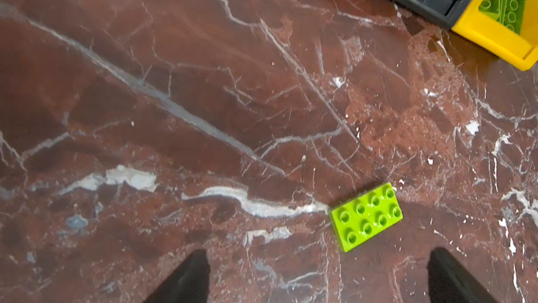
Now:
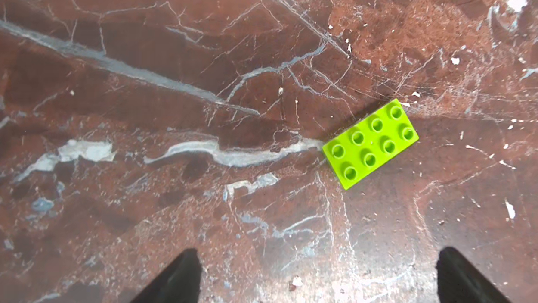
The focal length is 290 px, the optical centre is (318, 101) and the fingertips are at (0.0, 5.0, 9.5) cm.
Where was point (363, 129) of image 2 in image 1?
[364, 202]
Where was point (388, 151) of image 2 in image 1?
[381, 224]
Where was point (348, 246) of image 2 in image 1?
out of view
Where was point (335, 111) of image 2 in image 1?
[342, 183]
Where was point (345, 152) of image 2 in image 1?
[350, 219]
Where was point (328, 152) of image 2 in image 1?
[336, 216]
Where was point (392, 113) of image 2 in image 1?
[387, 193]
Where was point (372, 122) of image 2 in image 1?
[371, 198]
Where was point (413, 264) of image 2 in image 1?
out of view
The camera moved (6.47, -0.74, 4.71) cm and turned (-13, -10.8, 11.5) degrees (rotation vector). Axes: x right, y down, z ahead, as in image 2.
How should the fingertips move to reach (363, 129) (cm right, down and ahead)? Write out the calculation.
Match in image 1: (364, 202)
Lens distortion: small
With the camera's turn undone = (364, 202) rotated by (13, 10.8, -11.5) degrees = (432, 120)
Disparity in x = 432 - 363 = 69 px
Pixels from centre = 432 - 318 = 114 px
Depth = (focal length × move right - pixels from centre × move ahead) / disparity = (290 × 6.47 - 114 × 4.71) / 69 = (1876.3 - 536.94) / 69 = 1339.36 / 69 = 19.4 cm
Right of the camera = (x - centre x) × depth / focal length = (363 - 318) × 19.4 / 290 = 3.0 cm
Down from the camera = (y - centre y) × depth / focal length = (129 - 101) × 19.4 / 290 = 1.9 cm
Offset = (right, down, depth) - fingertips = (3.0, 1.9, 19.4) - (0.0, 5.0, 9.5) = (3.0, -3.1, 9.9) cm
Between the fingers? no
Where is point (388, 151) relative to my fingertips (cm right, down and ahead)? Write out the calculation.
Match in image 1: (381, 224)
Lens distortion: small
With the camera's turn undone = (381, 224) rotated by (13, 10.8, -11.5) degrees = (453, 138)
Disparity in x = 453 - 388 = 65 px
Pixels from centre = 453 - 318 = 135 px
Depth = (focal length × move right - pixels from centre × move ahead) / disparity = (290 × 6.47 - 135 × 4.71) / 65 = (1876.3 - 635.85) / 65 = 1240.45 / 65 = 19.1 cm
Right of the camera ≈ 4.6 cm
Down from the camera ≈ 3.1 cm
Offset = (right, down, depth) - fingertips = (4.6, 3.1, 19.1) - (0.0, 5.0, 9.5) = (4.6, -1.9, 9.6) cm
Between the fingers? no
